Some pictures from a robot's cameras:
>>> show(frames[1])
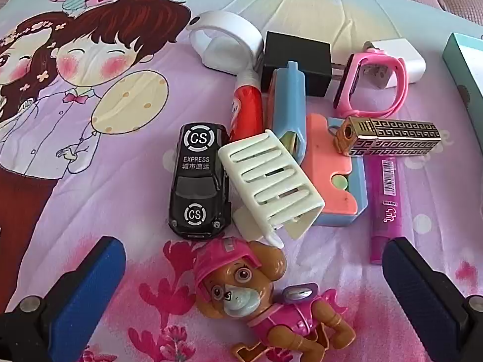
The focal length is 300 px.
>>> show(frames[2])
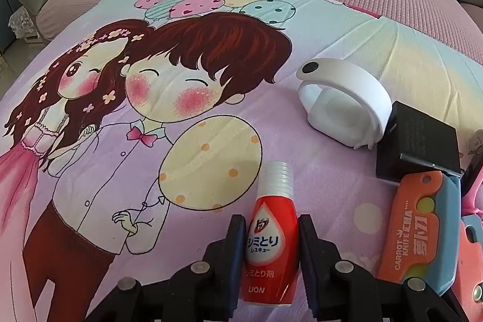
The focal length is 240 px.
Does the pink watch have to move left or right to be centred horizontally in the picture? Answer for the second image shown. Left.
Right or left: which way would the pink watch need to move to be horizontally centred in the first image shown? Left.
